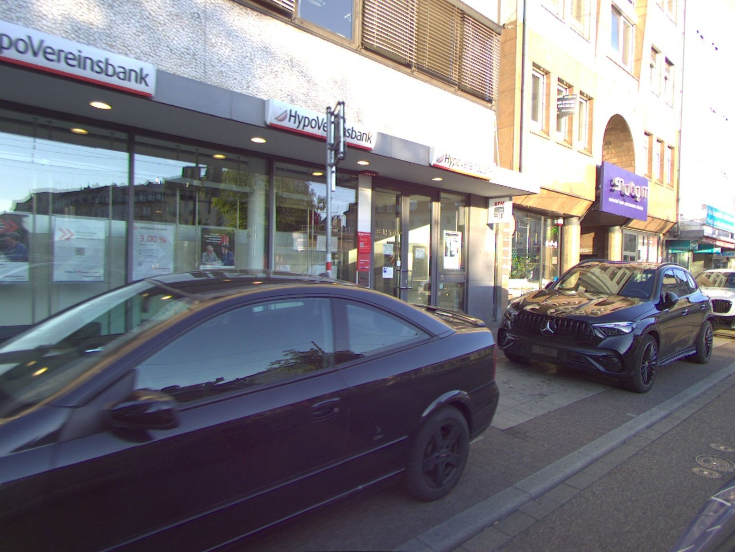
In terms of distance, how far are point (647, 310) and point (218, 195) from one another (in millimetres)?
10080

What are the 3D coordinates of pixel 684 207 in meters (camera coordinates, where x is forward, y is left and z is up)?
(22.61, -15.52, 3.24)

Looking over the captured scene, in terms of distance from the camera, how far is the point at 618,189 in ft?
49.3

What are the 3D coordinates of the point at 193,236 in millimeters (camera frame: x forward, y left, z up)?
(7999, 3082, 675)

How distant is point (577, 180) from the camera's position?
535 inches

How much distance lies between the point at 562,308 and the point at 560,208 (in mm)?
9074

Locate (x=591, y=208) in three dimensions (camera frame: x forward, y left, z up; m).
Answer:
(14.78, -7.20, 2.10)

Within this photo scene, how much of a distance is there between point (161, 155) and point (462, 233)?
676cm

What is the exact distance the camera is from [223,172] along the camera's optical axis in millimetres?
9253

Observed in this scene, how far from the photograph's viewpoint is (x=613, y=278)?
7862 millimetres

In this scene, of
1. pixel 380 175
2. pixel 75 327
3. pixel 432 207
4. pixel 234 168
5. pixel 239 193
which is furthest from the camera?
pixel 432 207

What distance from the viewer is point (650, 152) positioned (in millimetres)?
17997

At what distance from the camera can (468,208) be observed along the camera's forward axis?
36.3 feet

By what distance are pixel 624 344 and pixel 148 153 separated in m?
7.70

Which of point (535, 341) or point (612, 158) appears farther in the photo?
point (612, 158)

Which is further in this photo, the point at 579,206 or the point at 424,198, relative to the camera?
the point at 579,206

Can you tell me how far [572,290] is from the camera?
274 inches

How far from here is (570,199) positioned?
13.6m

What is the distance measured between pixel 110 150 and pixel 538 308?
7.10m

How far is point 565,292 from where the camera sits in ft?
21.6

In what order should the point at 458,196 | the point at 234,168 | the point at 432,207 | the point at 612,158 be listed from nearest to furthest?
the point at 234,168, the point at 432,207, the point at 458,196, the point at 612,158

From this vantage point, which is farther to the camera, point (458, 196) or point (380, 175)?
point (458, 196)

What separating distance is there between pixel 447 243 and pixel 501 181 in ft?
6.34
